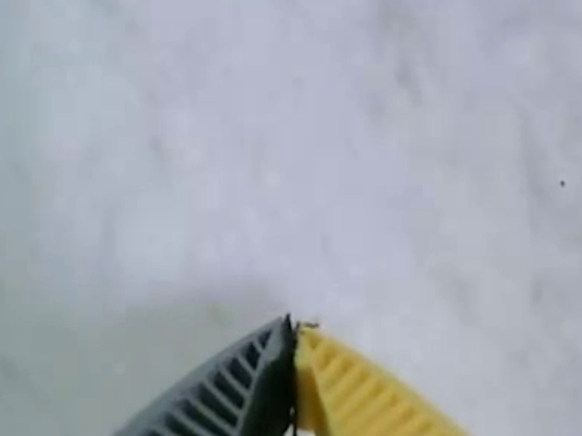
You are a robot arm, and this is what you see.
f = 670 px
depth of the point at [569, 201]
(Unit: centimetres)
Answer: 14
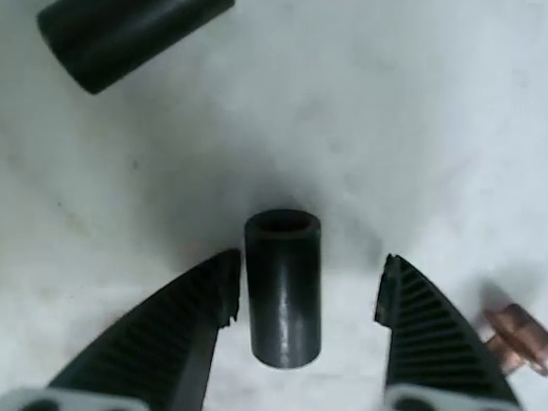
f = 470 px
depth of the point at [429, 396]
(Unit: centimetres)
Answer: 8
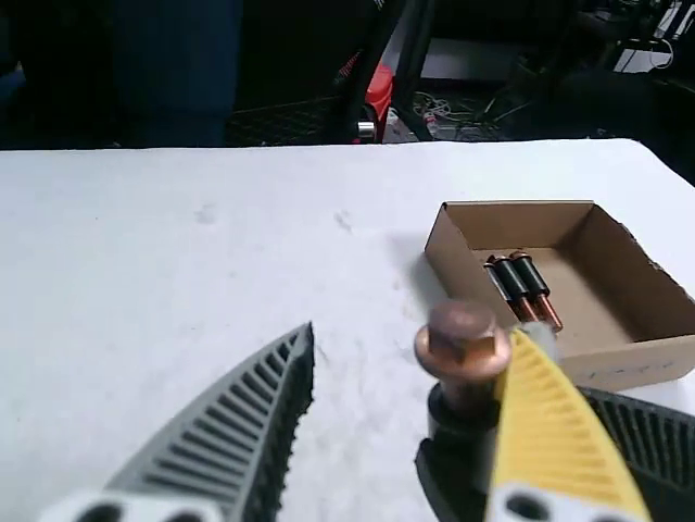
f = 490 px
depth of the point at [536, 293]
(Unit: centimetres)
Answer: 36
